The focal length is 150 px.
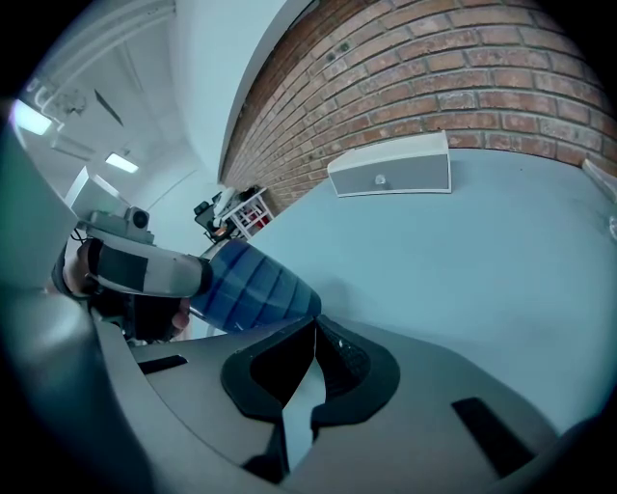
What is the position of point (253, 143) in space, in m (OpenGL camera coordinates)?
(-0.536, 0.878, -1.063)

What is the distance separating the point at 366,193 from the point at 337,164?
92 mm

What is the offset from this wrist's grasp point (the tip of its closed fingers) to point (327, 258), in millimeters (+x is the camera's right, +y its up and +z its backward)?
(25, 33, -103)

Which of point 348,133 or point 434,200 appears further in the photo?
point 348,133

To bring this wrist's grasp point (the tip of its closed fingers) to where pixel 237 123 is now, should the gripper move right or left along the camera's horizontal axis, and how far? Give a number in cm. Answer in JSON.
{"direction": "left", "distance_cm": 67.7}

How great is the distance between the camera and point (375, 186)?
26.8 cm

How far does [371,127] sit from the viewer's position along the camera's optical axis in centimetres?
44.0

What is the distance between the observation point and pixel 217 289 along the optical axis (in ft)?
0.253

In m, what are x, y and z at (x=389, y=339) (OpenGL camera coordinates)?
(0.068, -0.085, -0.109)

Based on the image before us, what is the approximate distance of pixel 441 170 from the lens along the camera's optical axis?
0.542 ft

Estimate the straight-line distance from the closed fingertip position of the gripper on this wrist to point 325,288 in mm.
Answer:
66

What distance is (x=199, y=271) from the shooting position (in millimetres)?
67

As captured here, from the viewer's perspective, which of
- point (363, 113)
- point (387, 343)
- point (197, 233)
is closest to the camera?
point (387, 343)

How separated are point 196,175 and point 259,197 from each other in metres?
3.147

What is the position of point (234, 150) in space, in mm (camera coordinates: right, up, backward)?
(-949, 1107, -1428)

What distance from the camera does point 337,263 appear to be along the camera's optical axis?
0.190m

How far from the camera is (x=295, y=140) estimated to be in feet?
2.452

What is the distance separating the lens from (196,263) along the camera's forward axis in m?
0.066

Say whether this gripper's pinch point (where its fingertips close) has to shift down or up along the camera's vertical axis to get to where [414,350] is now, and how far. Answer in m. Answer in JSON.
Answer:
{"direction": "down", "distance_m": 0.039}

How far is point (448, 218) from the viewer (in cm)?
15.0

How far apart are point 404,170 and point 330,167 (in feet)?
0.528

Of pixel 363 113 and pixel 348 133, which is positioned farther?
pixel 348 133

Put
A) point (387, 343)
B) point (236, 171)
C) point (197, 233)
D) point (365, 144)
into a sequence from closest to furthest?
point (387, 343), point (365, 144), point (236, 171), point (197, 233)

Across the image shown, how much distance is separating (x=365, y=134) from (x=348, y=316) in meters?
0.632

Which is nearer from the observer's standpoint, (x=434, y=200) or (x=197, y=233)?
(x=434, y=200)

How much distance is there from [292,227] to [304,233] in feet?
0.211

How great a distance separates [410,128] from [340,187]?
0.355 metres
